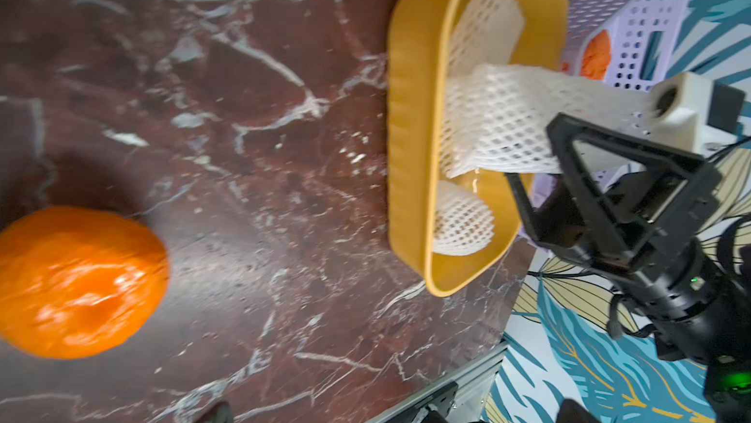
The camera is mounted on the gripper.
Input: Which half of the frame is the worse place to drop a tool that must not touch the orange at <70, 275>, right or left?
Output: left
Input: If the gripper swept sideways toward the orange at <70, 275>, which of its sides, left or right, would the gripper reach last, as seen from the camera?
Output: left
